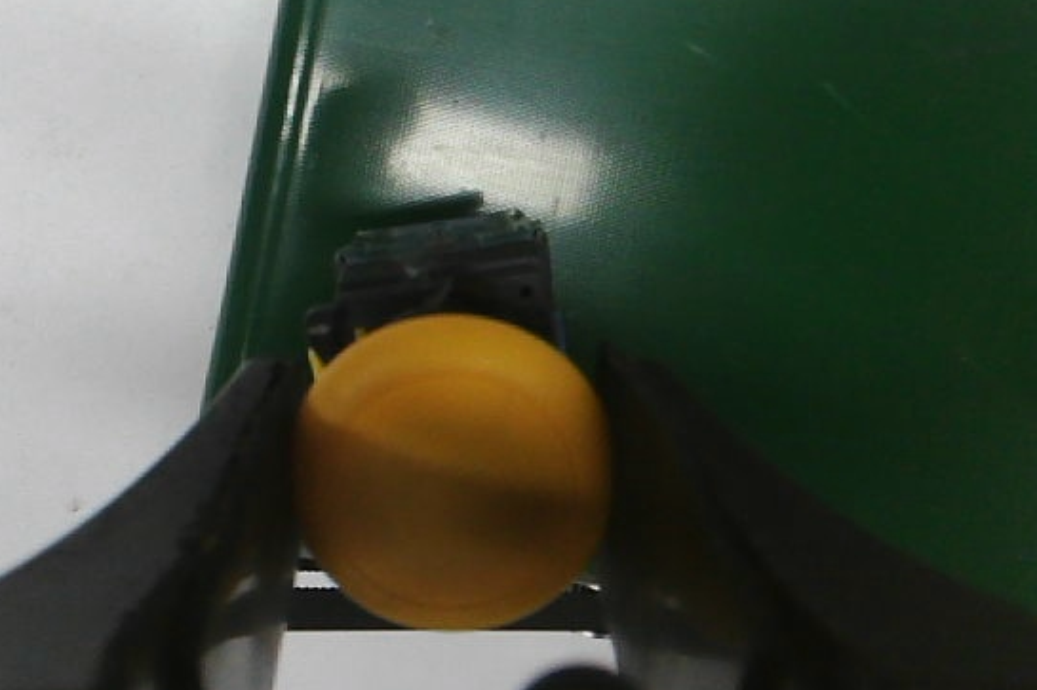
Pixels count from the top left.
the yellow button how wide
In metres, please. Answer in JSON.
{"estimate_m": 0.038}
